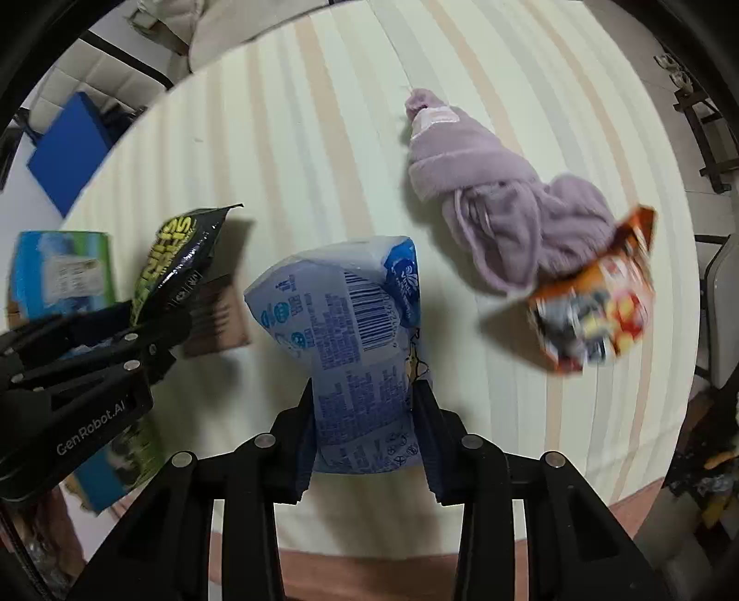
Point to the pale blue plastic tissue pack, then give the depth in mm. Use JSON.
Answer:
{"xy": [351, 333], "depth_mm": 92}

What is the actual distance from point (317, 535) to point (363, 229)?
0.819 feet

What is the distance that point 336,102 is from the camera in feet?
0.431

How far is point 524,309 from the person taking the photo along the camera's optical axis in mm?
134

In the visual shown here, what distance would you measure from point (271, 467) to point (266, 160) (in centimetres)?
15.9

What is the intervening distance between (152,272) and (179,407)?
141mm

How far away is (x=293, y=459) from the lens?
0.070 meters

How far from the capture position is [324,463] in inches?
3.99

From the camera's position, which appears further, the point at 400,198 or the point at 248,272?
the point at 248,272

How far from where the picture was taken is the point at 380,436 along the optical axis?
10.0 centimetres

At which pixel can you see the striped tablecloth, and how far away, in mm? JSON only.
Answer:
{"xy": [324, 139], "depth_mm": 137}

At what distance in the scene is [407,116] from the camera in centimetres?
12.7

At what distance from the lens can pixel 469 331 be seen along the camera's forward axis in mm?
142

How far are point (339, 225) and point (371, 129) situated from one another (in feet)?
0.190

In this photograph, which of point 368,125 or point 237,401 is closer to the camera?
point 368,125

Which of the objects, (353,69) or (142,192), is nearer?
(353,69)

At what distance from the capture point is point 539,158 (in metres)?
0.117

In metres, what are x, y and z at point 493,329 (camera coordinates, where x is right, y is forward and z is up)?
(0.066, 0.139, -0.008)

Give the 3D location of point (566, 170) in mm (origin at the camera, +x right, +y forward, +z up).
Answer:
(110, 115, 79)
